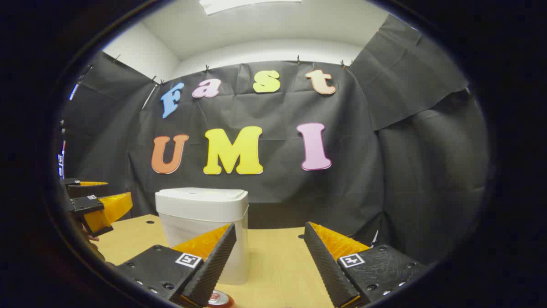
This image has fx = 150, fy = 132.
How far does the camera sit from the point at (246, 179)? 76.4 centimetres
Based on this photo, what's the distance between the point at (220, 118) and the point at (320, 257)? 91.0 centimetres
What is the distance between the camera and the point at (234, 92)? 88.8 centimetres
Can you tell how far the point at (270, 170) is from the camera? 77.1 centimetres
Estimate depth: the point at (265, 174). 76.7 centimetres
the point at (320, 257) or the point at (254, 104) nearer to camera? the point at (320, 257)
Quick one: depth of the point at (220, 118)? 83.8 centimetres
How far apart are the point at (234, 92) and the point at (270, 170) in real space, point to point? 64.0 centimetres
